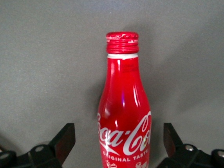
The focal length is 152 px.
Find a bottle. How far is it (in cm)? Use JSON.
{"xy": [123, 109], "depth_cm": 11.7}
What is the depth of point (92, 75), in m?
0.158
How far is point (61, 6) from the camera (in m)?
0.141
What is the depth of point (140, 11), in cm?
14.6
